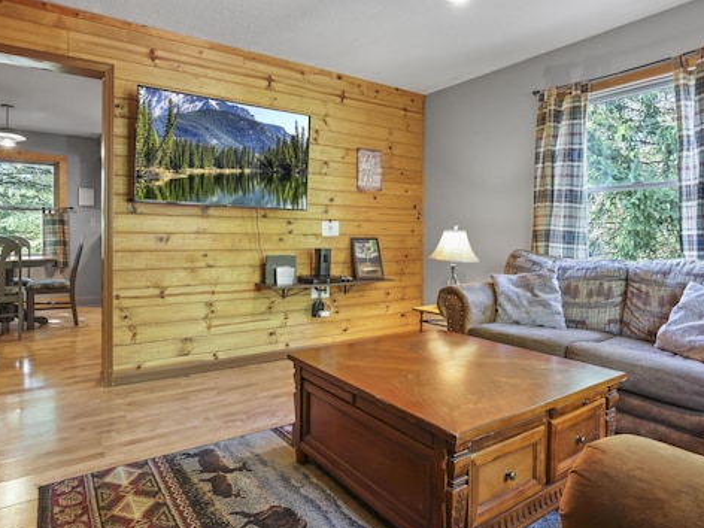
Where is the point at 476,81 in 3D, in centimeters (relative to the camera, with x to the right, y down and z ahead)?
(111, -167, 413)

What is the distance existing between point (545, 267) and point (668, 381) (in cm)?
128

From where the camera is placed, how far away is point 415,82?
4.26m

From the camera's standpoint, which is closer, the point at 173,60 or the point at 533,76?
the point at 173,60

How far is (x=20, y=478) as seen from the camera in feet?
5.79

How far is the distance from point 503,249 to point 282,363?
6.94 ft

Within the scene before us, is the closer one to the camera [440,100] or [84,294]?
[440,100]

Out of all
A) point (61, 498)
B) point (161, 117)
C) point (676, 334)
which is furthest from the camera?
point (161, 117)

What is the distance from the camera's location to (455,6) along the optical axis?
2.87m

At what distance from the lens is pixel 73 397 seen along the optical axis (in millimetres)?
2645

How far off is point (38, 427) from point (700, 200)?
13.2 feet

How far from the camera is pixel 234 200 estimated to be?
3289 mm

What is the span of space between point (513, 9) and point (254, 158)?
202 centimetres

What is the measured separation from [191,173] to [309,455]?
209cm

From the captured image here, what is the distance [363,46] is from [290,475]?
118 inches

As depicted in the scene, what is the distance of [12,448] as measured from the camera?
1996 mm

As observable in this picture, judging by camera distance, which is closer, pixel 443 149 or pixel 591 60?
pixel 591 60

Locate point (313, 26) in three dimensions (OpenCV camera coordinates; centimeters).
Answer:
(-27, -166, 302)

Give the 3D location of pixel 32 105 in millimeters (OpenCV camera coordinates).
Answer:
(-3535, -1753, 4457)

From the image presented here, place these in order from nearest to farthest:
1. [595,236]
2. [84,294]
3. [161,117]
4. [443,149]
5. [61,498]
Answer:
[61,498] → [161,117] → [595,236] → [443,149] → [84,294]

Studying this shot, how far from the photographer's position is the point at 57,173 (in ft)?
19.0

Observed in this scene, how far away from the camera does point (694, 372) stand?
84.5 inches

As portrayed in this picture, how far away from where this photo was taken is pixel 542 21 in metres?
3.10
